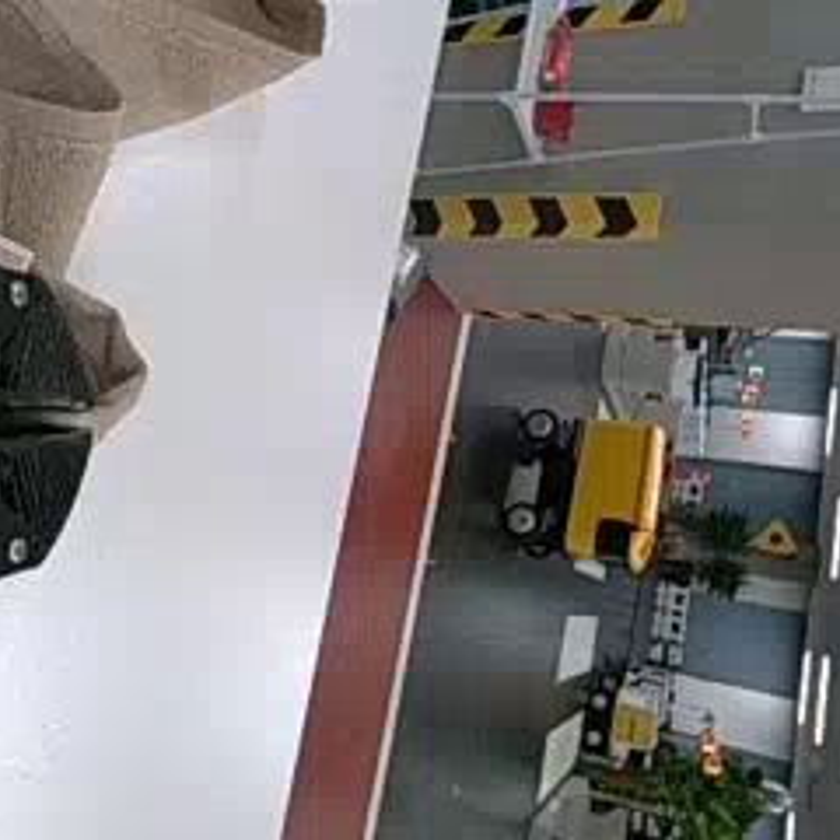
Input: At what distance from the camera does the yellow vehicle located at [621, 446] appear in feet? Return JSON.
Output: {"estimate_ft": 12.8}
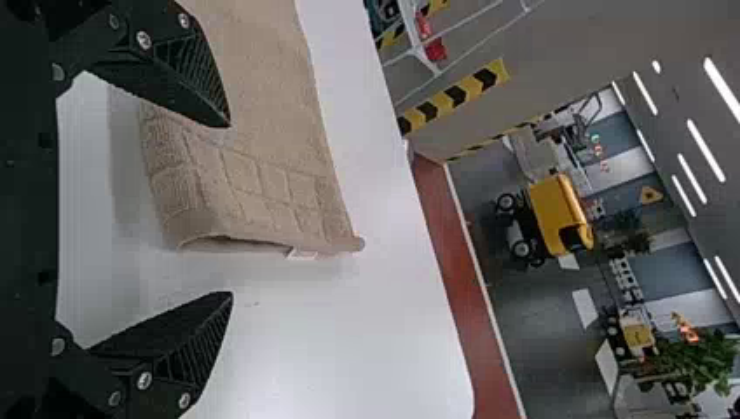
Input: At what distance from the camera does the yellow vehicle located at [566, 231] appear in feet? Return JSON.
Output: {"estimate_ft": 11.7}
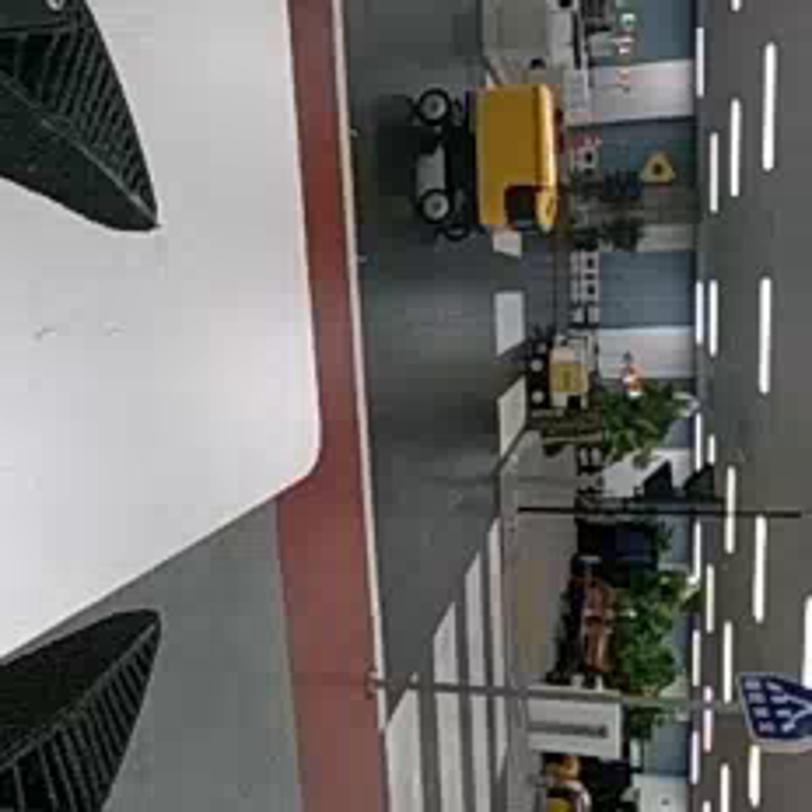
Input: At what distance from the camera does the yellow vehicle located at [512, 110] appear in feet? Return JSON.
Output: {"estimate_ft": 13.2}
